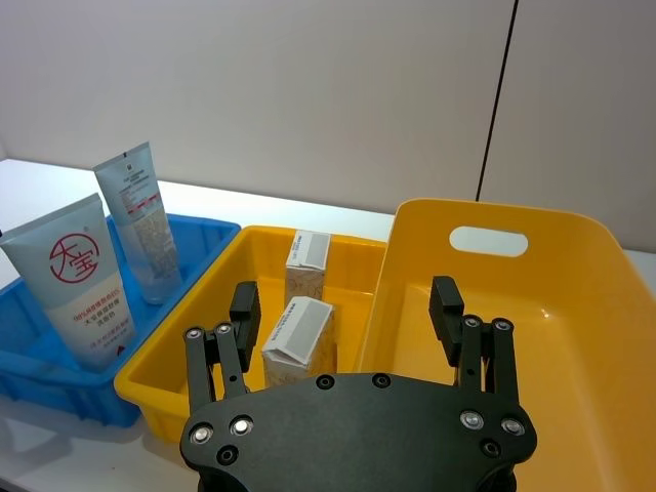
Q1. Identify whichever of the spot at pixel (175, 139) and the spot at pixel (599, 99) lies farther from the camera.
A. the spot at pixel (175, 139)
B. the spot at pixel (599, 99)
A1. A

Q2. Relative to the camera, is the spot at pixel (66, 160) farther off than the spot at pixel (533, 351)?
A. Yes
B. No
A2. A

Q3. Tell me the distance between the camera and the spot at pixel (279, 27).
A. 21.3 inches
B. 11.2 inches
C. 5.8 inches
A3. A

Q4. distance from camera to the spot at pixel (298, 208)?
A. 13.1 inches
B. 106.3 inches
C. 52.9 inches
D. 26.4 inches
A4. D

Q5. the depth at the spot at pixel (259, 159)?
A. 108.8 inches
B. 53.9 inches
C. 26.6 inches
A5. C

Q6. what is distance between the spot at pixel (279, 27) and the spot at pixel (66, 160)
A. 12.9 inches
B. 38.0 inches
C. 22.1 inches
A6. C

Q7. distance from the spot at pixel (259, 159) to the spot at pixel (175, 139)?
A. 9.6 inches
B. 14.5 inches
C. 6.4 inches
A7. C

